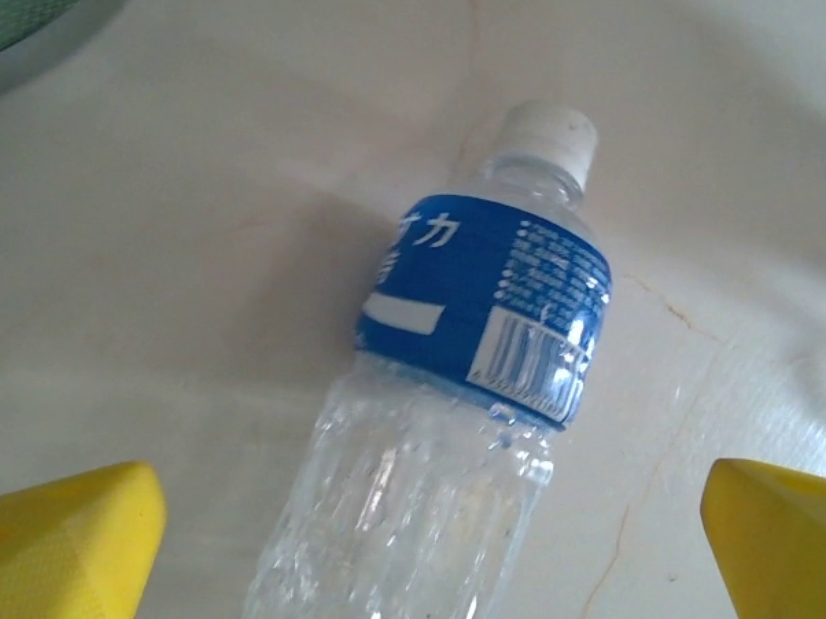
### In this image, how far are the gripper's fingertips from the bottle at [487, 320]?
Roughly 4.3 centimetres.

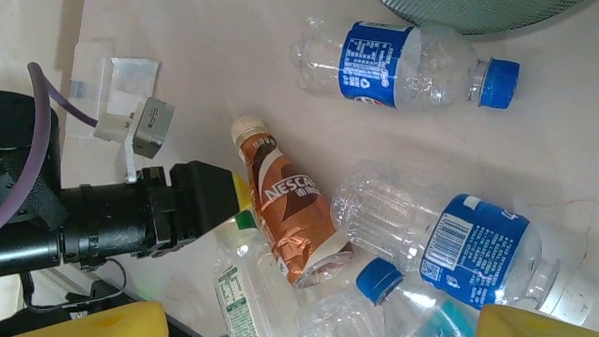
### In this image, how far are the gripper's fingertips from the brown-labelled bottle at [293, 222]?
Roughly 20.1 centimetres.

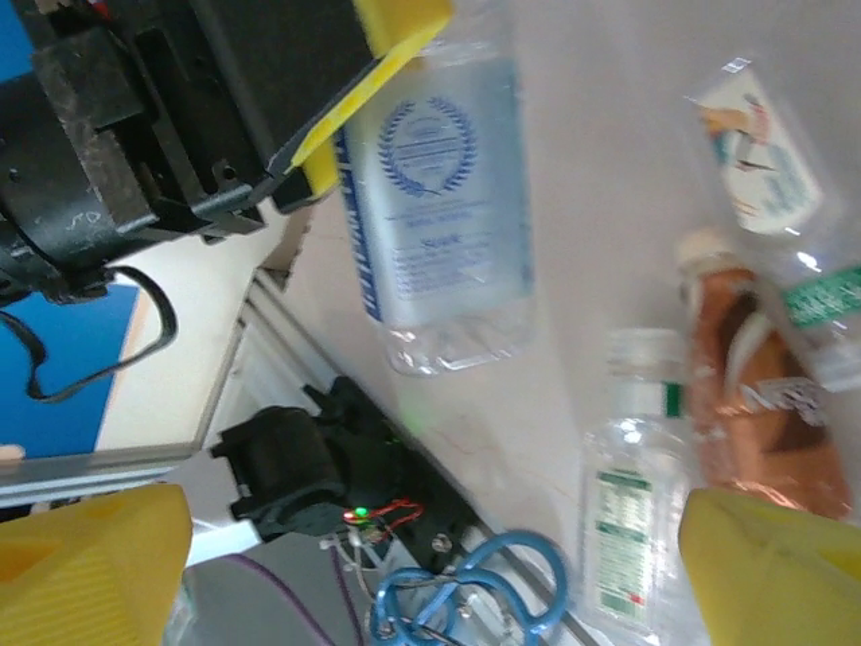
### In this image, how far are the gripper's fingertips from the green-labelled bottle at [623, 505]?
Roughly 21.0 centimetres.

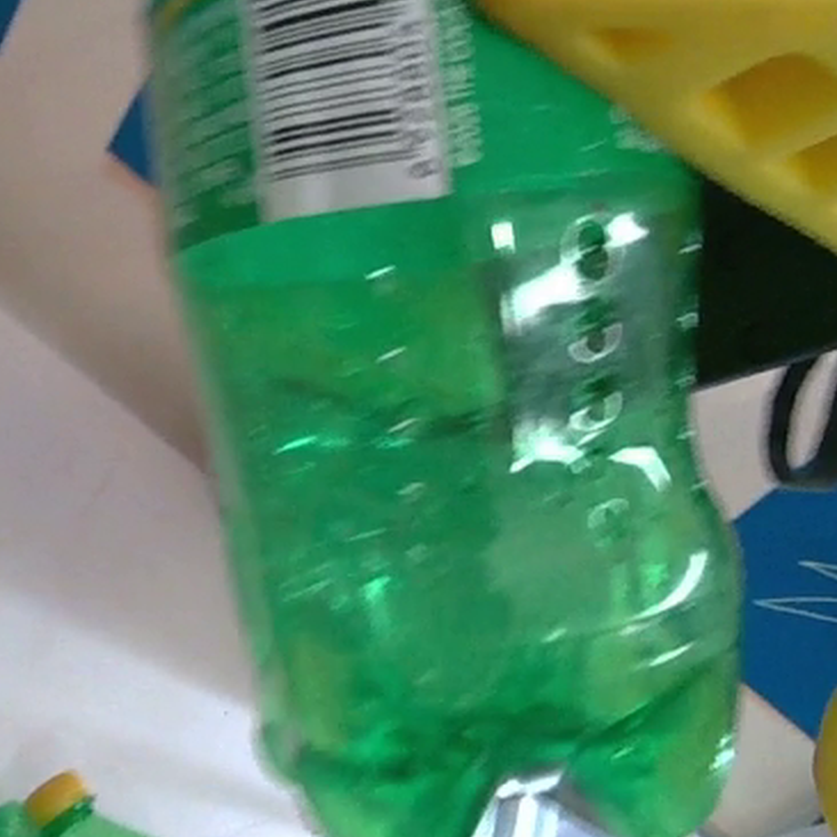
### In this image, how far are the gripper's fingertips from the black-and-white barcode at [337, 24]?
Roughly 6.9 centimetres.

